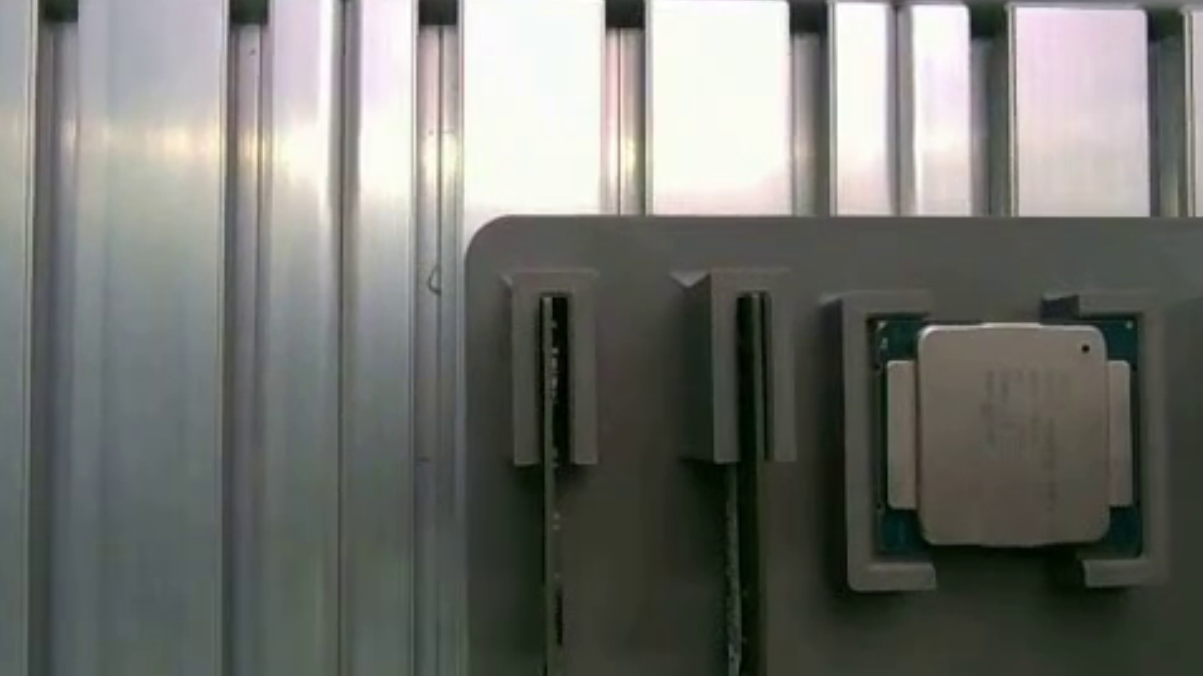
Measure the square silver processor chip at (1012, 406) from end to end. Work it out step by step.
True size ≈ 4.3 cm
Opposite edges: (1012, 324), (1012, 546)
Size in pixels = 546 - 324 = 222 px
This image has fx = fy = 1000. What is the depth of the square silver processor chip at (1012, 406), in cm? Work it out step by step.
Distance = focal length · true size / size in pixels = 1000 · 4.3 / 222 = 19.4 cm
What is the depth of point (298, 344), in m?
0.208
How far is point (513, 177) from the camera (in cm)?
20.9
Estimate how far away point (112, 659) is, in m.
0.204
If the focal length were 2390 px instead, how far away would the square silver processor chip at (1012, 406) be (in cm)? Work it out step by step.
Distance = focal length · true size / size in pixels = 2390 · 4.3 / 222 = 46.3 cm
